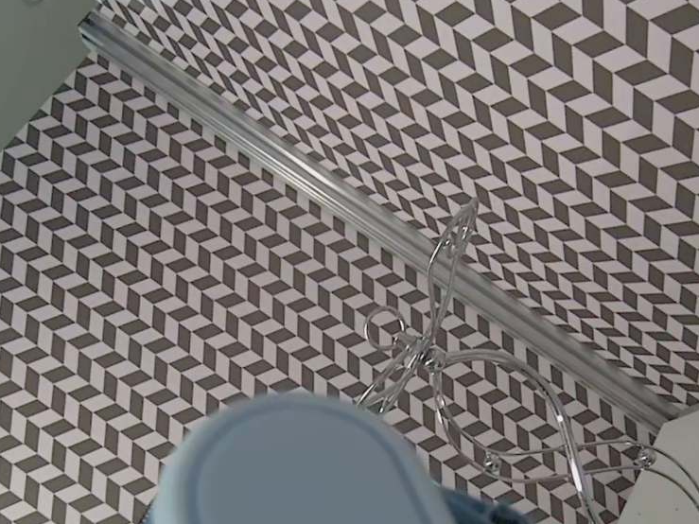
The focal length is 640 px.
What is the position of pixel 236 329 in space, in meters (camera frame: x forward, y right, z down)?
(0.788, -0.141, 0.083)

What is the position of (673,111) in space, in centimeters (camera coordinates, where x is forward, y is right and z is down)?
(56.8, 25.8, -10.5)

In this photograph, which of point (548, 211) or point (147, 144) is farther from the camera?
point (147, 144)

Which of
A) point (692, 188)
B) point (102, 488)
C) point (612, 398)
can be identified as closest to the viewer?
point (692, 188)

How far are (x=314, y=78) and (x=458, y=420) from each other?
0.416 metres

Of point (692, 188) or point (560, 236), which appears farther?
point (560, 236)

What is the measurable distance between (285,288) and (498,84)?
335mm

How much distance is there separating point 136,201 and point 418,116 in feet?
1.212

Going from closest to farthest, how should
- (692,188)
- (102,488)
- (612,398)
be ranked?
(692,188), (102,488), (612,398)

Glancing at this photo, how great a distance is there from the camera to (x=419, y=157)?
0.761 m

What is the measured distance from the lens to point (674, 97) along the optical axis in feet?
1.836

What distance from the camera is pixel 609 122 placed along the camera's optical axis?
23.78 inches

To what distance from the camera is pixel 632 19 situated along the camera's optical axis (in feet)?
1.756

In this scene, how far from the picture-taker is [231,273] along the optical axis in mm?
814

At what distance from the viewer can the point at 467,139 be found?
70.1cm

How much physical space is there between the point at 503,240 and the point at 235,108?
37.9 cm

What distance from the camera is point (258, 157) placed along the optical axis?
0.875 m

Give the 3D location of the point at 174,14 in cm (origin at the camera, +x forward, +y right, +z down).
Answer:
(81.2, -21.1, -26.4)

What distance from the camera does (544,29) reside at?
0.572 metres

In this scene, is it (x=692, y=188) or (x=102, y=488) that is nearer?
(x=692, y=188)

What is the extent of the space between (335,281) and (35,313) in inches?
14.80

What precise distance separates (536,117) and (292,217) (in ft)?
1.102

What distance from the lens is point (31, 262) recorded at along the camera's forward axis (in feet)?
2.540
